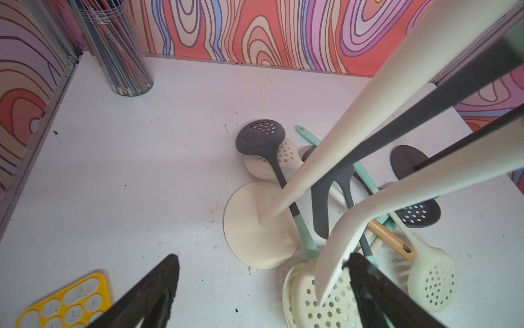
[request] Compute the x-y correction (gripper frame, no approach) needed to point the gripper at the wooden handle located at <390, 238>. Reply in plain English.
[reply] To center the wooden handle located at <390, 238> on the tool axis, the gripper moves 22 centimeters to the right and 17 centimeters down.
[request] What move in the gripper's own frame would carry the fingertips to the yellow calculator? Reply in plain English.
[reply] The TCP reaches the yellow calculator after a tool-frame translation of 22 centimeters to the left, 16 centimeters down and 6 centimeters forward.
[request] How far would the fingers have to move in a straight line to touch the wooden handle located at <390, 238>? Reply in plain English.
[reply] Distance from the claw tips to the wooden handle located at <390, 238> is estimated at 32 centimeters.
